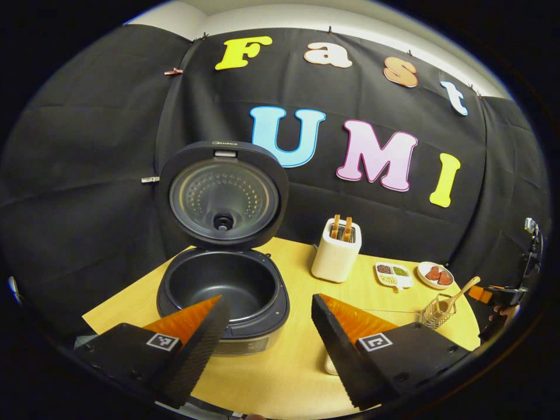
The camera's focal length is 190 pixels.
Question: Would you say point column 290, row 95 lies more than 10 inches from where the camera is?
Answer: yep

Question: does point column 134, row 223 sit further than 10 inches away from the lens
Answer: yep

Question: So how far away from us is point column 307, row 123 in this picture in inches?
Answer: Looks like 28.3 inches.

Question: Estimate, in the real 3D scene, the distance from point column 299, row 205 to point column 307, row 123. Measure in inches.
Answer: Close to 16.1 inches.

